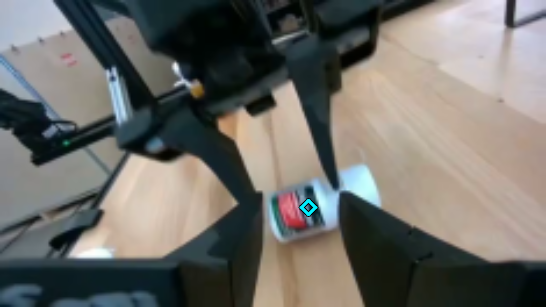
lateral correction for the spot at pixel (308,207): Right: 0.010 meters.
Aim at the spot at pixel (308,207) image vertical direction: Down.
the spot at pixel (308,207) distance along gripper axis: 0.052 meters.
